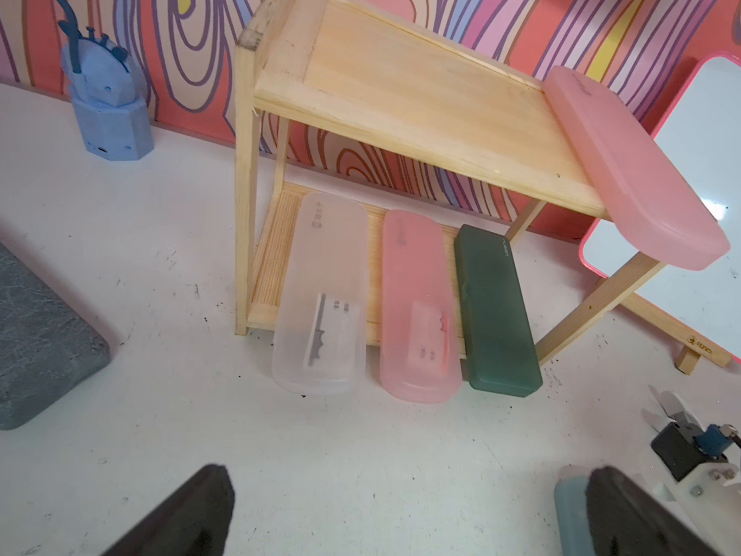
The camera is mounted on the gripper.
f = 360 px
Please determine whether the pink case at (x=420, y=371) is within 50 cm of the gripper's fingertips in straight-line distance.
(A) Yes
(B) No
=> (A)
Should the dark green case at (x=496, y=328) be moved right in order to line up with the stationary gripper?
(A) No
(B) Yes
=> (A)
